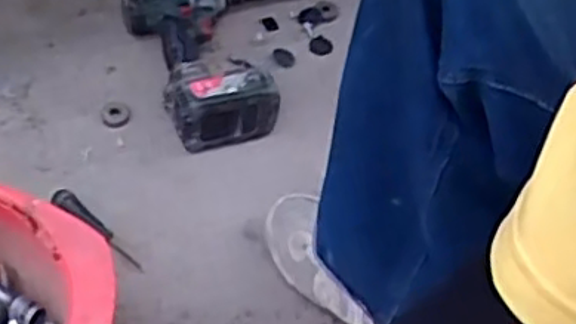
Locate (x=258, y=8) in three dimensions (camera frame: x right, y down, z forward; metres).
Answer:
(-0.038, -0.195, 1.073)

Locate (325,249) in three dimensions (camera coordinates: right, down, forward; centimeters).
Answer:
(3.2, 7.6, 74.4)

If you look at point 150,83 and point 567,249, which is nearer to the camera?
point 567,249

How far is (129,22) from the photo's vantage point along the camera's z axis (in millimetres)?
1026

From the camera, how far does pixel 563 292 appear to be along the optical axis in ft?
1.109

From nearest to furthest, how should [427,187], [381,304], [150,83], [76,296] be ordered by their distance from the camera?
[427,187] → [76,296] → [381,304] → [150,83]

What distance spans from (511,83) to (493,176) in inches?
2.98

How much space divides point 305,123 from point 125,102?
0.207 meters

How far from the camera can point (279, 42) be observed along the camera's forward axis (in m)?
1.056

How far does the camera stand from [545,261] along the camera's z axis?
33.9cm

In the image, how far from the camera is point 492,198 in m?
0.557

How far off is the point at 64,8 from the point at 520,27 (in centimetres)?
71.4

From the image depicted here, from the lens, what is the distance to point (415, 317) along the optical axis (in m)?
0.415

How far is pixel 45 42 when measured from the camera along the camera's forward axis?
99.6cm

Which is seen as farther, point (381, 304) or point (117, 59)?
point (117, 59)

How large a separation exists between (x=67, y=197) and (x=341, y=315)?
0.987 ft

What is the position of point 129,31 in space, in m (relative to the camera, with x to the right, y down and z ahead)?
(-0.197, -0.162, 1.039)

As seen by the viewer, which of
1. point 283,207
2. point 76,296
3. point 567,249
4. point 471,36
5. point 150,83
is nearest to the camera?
point 567,249

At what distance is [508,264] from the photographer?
35.6 centimetres

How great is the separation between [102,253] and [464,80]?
1.101 ft

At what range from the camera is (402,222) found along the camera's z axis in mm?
690

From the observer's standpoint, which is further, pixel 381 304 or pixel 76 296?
pixel 381 304

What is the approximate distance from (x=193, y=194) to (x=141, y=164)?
0.068m
